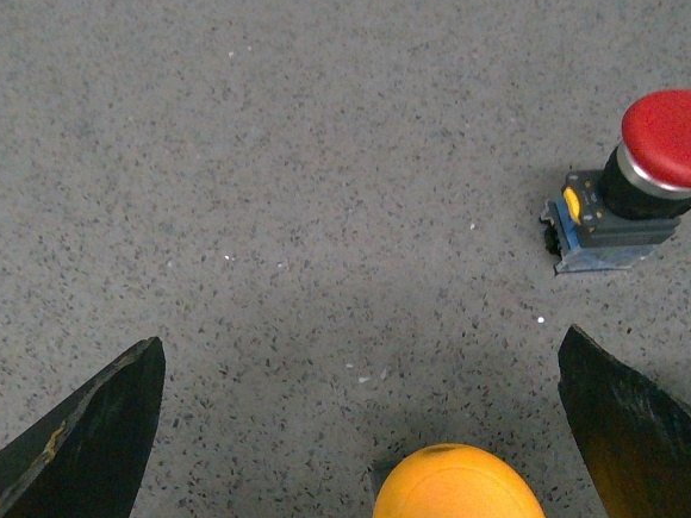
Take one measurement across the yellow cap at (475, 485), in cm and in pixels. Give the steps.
Actual span ≈ 3.2 cm
Opposite edges: (383, 485), (527, 485)
Span in pixels = 527 - 383 = 144 px
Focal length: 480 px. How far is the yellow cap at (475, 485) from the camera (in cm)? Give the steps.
Distance from the camera = focal length * actual span / span in pixels = 480 * 3.2 / 144 = 10.7 cm
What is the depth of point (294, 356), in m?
0.194
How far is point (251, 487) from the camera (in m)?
0.172
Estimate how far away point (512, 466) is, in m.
0.171
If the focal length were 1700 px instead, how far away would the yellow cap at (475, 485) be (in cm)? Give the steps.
Distance from the camera = focal length * actual span / span in pixels = 1700 * 3.2 / 144 = 37.8 cm
